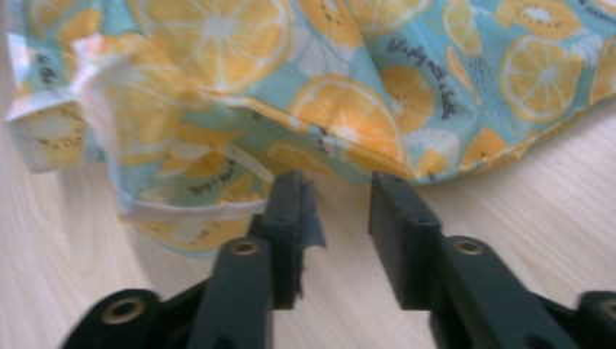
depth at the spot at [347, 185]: 0.185 m.
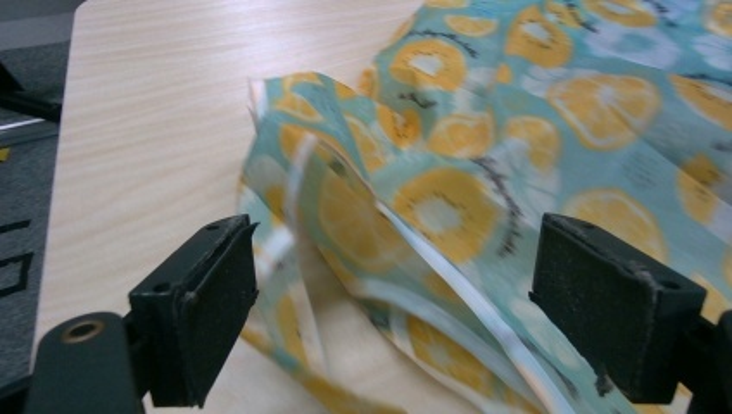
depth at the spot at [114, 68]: 0.273 m.
